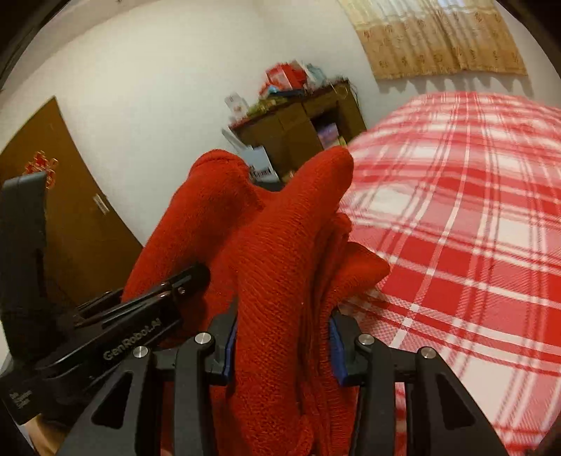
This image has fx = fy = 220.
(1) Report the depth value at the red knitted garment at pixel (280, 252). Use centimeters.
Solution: 8.6cm
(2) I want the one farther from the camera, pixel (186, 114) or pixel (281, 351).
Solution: Pixel (186, 114)
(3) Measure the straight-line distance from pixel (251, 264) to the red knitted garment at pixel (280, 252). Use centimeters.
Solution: 1.3cm
